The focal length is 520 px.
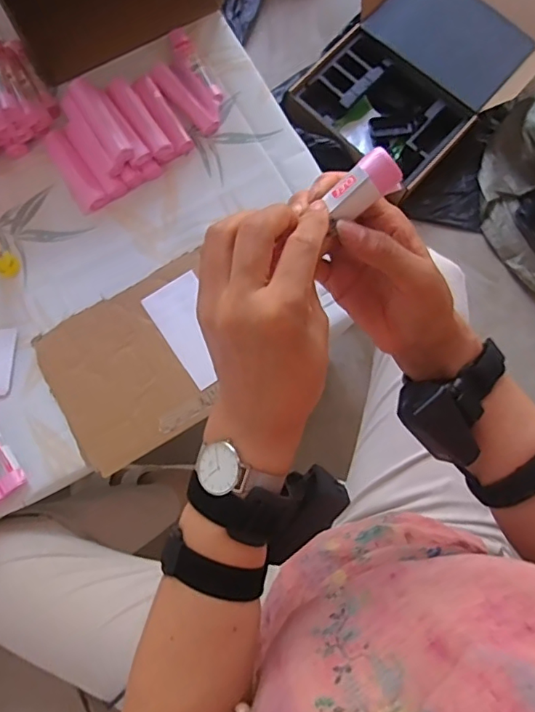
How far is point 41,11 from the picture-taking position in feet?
2.258

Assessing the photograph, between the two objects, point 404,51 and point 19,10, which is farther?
point 404,51

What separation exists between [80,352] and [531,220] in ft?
3.439

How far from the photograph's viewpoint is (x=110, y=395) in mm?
653

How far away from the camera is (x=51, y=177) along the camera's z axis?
70.5 cm

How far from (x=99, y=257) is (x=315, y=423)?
2.170 ft

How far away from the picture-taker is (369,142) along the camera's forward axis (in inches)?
48.59

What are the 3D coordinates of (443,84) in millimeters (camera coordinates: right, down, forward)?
(425, -656, 1234)

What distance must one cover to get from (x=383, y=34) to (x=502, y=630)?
134.4 centimetres

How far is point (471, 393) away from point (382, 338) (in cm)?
7.2

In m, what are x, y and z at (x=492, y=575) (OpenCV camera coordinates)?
(0.131, 0.128, 0.310)

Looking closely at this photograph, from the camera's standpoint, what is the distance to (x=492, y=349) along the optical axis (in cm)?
38.5

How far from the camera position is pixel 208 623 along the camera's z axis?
317 millimetres

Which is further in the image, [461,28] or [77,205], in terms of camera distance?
[461,28]

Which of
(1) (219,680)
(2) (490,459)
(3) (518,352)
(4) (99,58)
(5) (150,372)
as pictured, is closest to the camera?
(1) (219,680)

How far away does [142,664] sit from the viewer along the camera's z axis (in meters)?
0.317

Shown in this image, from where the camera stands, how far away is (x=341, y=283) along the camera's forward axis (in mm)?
390

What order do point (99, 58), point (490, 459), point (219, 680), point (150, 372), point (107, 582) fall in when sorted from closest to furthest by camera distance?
point (219, 680), point (490, 459), point (107, 582), point (150, 372), point (99, 58)

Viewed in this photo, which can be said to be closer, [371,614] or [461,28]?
[371,614]

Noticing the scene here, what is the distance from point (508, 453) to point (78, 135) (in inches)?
25.27

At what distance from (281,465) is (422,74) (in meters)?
1.227

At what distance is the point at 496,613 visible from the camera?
0.288m

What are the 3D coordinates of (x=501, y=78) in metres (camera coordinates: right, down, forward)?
(0.566, -0.672, 1.239)
